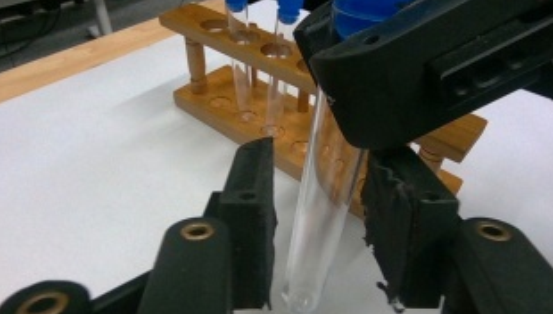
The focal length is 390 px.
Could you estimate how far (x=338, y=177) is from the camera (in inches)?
3.75

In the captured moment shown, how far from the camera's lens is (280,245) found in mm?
246

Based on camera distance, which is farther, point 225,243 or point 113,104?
point 113,104

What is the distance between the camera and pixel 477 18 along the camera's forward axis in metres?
0.068

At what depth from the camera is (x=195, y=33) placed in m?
0.281

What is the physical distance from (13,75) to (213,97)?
0.249m

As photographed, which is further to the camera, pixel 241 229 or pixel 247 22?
pixel 247 22

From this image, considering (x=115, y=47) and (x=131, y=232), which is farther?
(x=115, y=47)

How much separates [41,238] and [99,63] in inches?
10.23

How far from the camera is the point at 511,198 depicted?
0.280 m

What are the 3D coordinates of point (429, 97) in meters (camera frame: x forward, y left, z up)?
(0.075, -0.030, 0.012)

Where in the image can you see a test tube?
(313,211)

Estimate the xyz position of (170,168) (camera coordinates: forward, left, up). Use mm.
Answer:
(296, 81, -9)

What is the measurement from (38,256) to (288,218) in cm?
15.7

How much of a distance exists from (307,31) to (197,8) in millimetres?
248

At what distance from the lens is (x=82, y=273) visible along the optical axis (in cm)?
22.9

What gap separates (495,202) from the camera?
10.91 inches

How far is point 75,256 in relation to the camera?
0.238 meters
